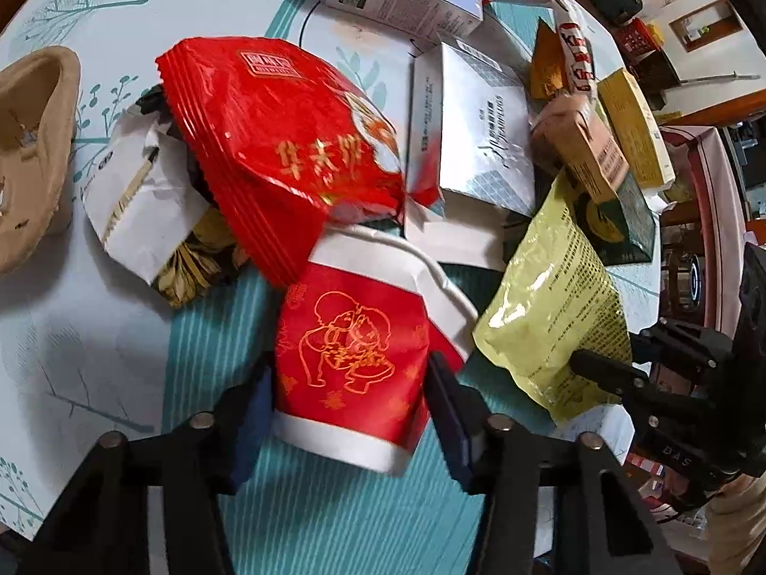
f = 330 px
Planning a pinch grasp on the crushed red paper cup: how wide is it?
53 millimeters
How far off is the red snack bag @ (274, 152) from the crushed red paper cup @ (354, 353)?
64 millimeters
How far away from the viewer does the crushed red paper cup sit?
99 millimeters
